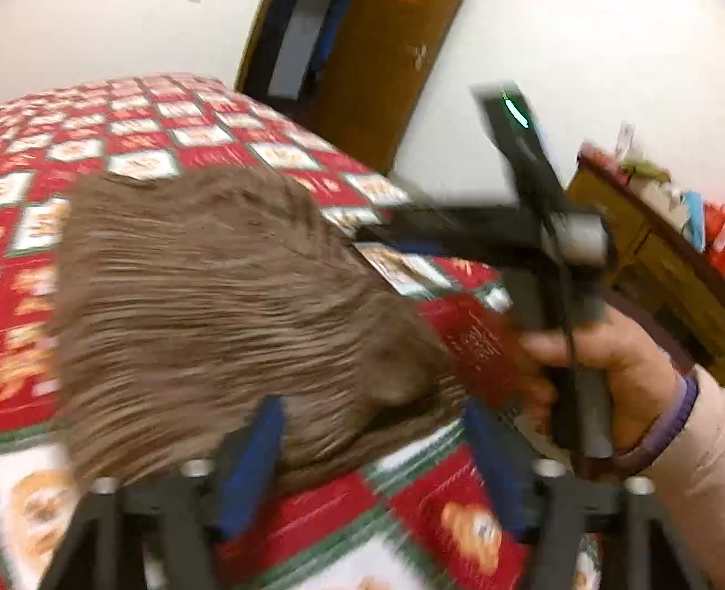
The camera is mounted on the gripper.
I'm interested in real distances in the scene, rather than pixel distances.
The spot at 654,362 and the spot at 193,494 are 20.8 centimetres apart.
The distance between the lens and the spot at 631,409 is 13.5 centimetres.
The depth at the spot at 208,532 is 5.8 centimetres.
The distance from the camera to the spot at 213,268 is 17.9 centimetres.
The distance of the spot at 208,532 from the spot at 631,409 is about 20.1 centimetres.
